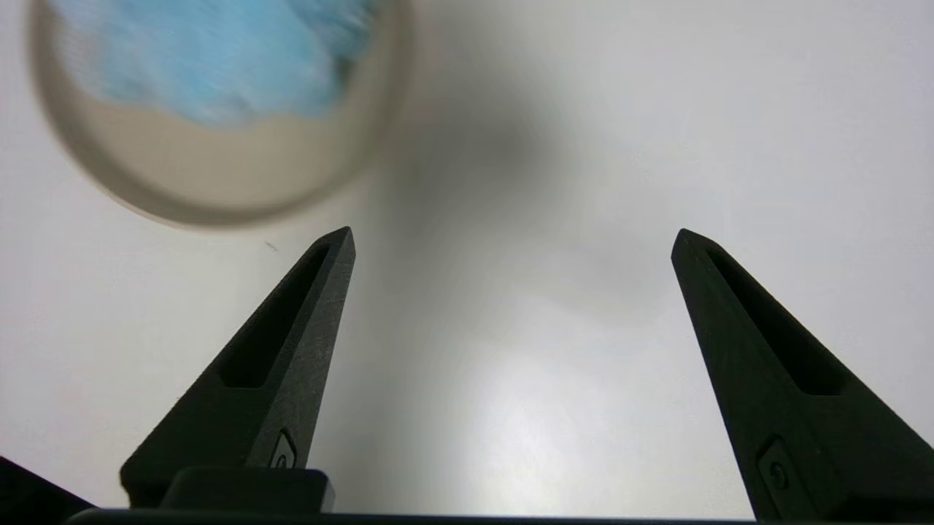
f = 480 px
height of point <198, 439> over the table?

It's 224 millimetres up.

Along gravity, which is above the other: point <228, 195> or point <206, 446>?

It's point <206, 446>.

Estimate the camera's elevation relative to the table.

The camera is at 295 millimetres.

